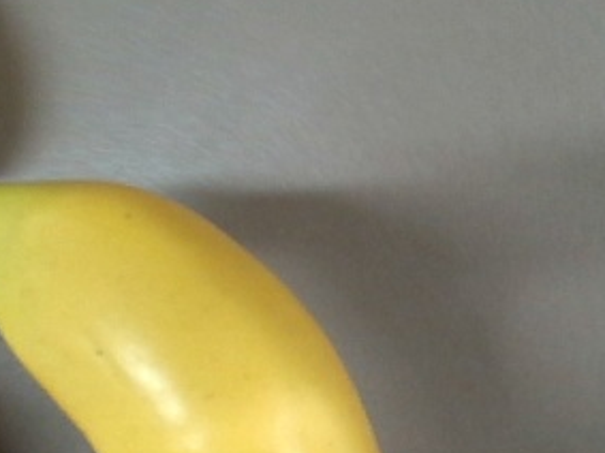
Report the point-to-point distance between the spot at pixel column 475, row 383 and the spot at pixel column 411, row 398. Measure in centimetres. about 1.6 cm
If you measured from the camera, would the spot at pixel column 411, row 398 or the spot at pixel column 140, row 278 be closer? the spot at pixel column 140, row 278
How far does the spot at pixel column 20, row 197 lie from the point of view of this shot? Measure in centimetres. about 12.2 cm
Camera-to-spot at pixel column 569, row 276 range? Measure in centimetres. about 19.5 cm
